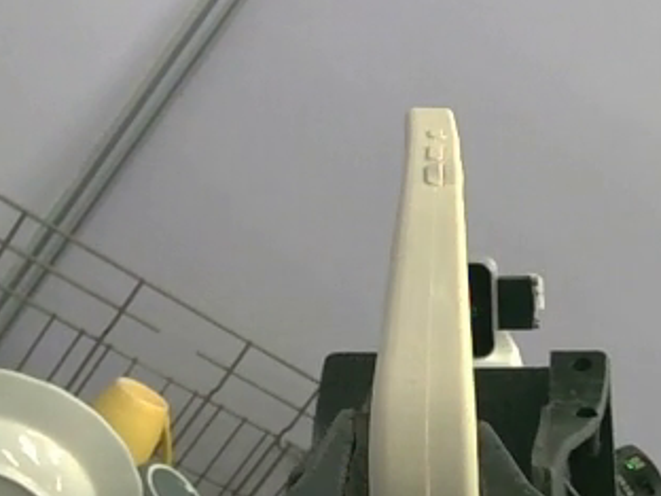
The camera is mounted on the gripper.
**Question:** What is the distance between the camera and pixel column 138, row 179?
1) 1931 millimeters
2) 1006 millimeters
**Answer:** 2

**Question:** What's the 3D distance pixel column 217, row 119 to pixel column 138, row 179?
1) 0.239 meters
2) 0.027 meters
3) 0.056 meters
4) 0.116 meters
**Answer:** 4

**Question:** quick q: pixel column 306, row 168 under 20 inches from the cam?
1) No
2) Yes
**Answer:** 1

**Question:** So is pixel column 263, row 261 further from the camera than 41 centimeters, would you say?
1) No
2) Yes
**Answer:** 2

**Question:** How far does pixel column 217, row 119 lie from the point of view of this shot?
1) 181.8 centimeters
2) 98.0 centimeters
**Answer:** 2

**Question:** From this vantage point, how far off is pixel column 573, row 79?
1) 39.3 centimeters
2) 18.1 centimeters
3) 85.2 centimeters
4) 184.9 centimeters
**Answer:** 3

